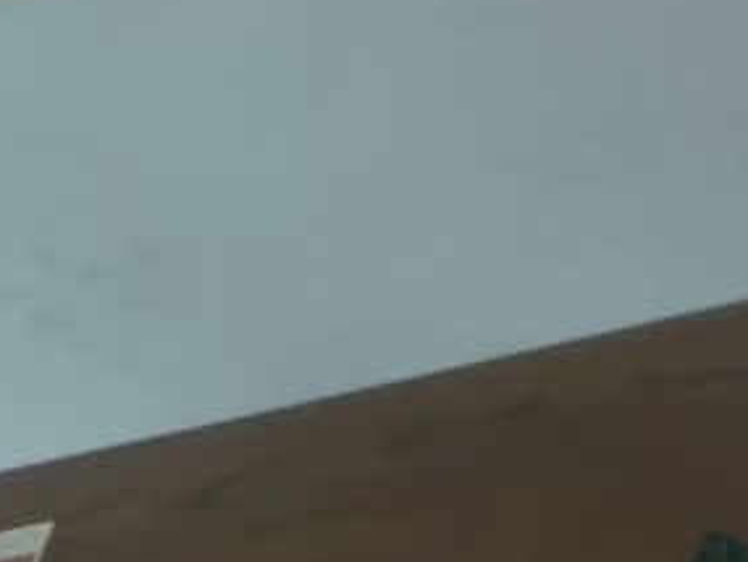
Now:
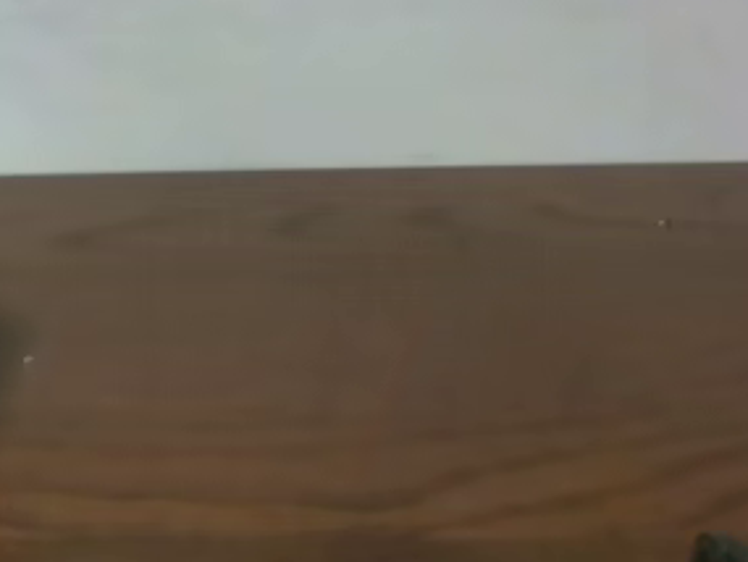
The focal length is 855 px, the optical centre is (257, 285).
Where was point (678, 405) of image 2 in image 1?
out of view
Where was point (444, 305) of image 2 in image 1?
[563, 502]
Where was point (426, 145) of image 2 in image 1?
[508, 335]
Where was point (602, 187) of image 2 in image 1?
[693, 340]
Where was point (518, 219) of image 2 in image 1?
[616, 392]
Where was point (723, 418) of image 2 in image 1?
out of view
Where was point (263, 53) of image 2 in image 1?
[335, 287]
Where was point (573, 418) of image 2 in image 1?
out of view
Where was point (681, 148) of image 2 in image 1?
out of view
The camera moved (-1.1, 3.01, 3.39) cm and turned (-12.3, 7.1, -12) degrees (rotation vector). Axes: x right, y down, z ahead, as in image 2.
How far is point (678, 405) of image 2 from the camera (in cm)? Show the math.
Same point in image 1: out of view, so can't triangulate
Depth ≈ 38.0 cm
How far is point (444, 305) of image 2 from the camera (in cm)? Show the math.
Same point in image 1: (563, 502)
Lens distortion: small
With the camera's turn undone = (563, 502) rotated by (12.3, -7.1, 12) degrees = (411, 355)
Disparity in y = 355 - 305 = 50 px
Pixels from centre = 355 - 285 = 70 px
Depth = (focal length · move down - pixels from centre · move ahead) / disparity = (855 · 3.01 - 70 · 3.39) / 50 = (2573.55 - 237.3) / 50 = 2336.25 / 50 = 46.7 cm
